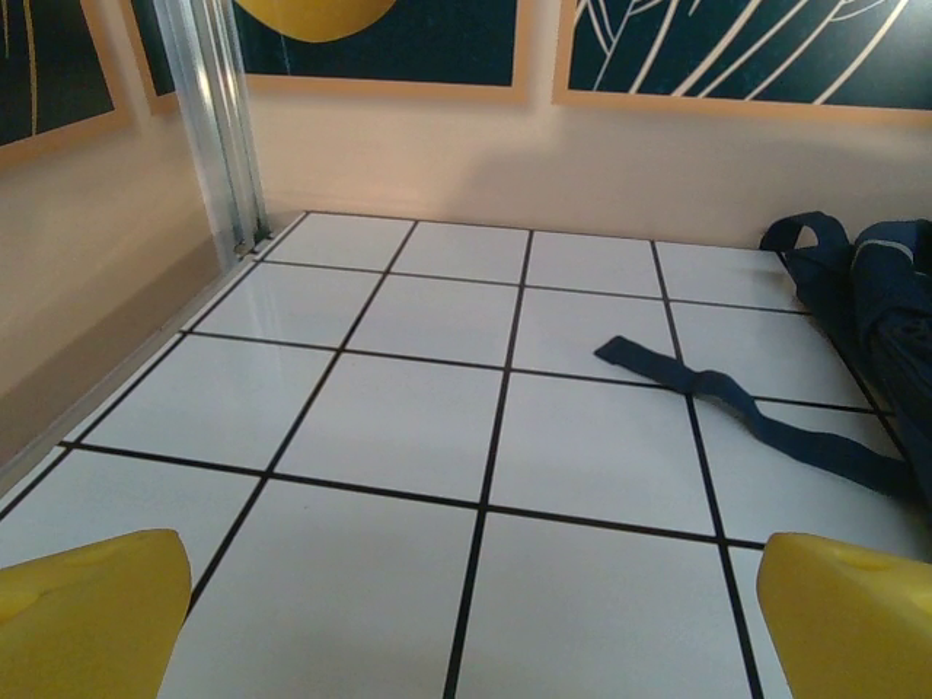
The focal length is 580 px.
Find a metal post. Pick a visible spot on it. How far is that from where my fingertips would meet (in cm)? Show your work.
Where the fingertips would meet: pixel (472, 562), depth ≈ 9.4 cm
Metal post: pixel (220, 123), depth ≈ 46.1 cm
Ahead = object depth - fingertip depth = 46.1 - 9.4 = 36.7 cm
Right of the fingertips ≈ -19.7 cm
Down from the fingertips ≈ -22.0 cm
Distance = sqrt(ahead^2 + right^2 + down^2) = sqrt(36.7^2 + (-19.7)^2 + (-22.0)^2) = 47.1 cm
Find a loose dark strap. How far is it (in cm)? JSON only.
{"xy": [728, 401], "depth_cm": 29.6}
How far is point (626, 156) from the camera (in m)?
0.446
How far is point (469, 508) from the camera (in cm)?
24.8
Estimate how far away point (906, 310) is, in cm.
28.9
